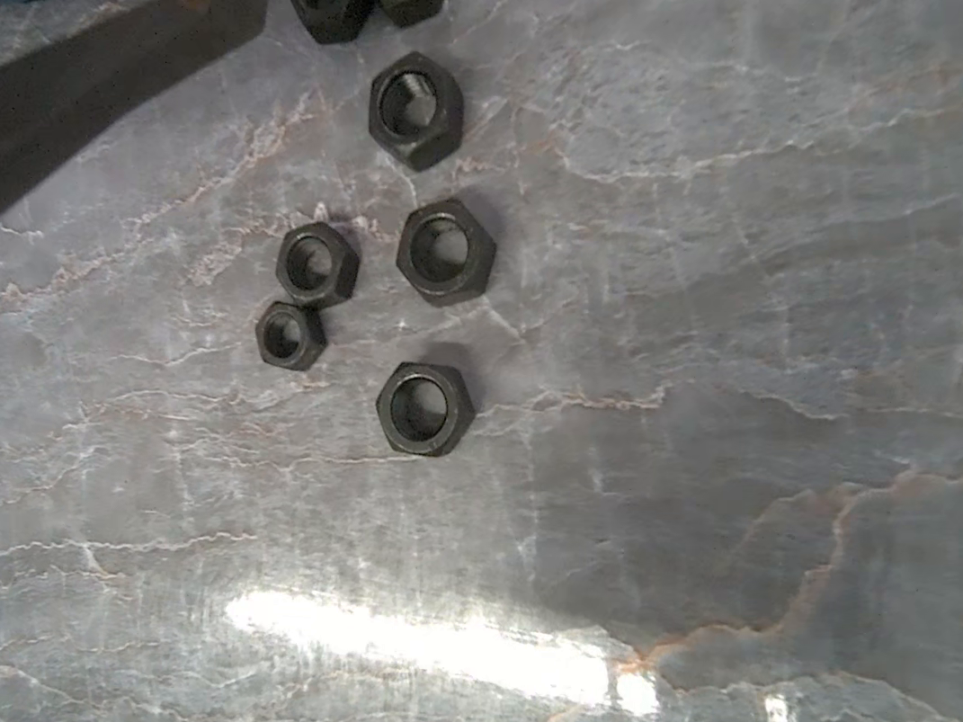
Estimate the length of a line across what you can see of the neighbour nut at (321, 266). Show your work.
True span ≈ 2.3 cm
Opposite edges: (278, 259), (357, 272)
Span in pixels = √((357 − 278)² + (272 − 259)²) = 80 px
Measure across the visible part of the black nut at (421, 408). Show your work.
True span ≈ 2.7 cm
Opposite edges: (376, 404), (474, 414)
Span in pixels = √((474 − 376)² + (414 − 404)²) = 99 px
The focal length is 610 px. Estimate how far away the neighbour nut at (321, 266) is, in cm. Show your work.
Depth = focal length × true span / span in pixels = 610 × 2.3 / 80 = 17.5 cm
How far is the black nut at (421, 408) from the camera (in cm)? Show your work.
Depth = focal length × true span / span in pixels = 610 × 2.7 / 99 = 16.6 cm
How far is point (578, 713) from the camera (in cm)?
16.6
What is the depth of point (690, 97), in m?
0.15
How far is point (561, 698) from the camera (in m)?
0.17
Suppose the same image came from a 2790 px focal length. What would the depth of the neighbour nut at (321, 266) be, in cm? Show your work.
Depth = focal length × true span / span in pixels = 2790 × 2.3 / 80 = 80.2 cm
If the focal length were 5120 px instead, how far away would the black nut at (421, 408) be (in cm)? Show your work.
Depth = focal length × true span / span in pixels = 5120 × 2.7 / 99 = 139.6 cm
